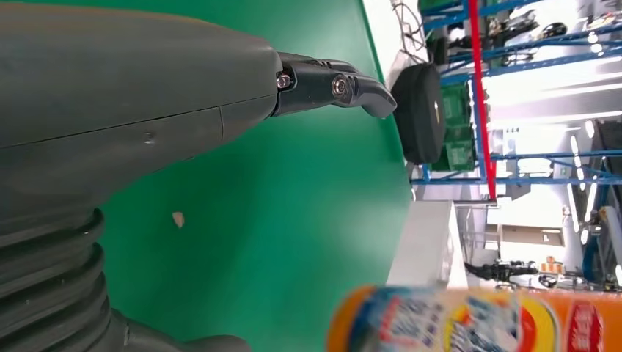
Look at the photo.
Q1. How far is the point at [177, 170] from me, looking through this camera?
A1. Estimated at 0.337 metres.

